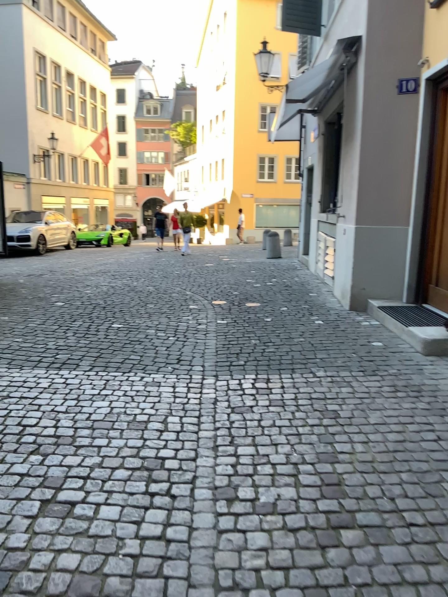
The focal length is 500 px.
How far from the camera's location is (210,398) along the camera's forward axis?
331cm

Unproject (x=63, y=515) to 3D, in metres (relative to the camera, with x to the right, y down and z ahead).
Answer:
(-0.64, 0.90, 2.00)

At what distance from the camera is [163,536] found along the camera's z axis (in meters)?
1.91

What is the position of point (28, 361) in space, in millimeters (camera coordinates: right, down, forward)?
(-1531, 546, 3895)

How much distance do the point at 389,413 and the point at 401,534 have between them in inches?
45.6

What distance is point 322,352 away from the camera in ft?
13.9

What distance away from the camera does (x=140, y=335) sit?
15.6ft

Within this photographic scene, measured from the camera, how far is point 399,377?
3.58 m

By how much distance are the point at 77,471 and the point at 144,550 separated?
649 mm

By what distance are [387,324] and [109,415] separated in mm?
3082

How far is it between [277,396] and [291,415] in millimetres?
311

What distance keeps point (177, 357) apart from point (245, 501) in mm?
2124

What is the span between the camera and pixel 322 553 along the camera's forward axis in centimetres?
182

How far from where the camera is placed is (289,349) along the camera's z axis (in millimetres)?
4340

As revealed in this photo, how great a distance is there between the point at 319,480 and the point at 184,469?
0.65 m

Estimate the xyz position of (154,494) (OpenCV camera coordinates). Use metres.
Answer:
(-0.30, 0.89, 2.19)

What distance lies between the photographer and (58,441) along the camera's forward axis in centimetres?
262

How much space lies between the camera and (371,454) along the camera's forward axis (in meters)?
2.50
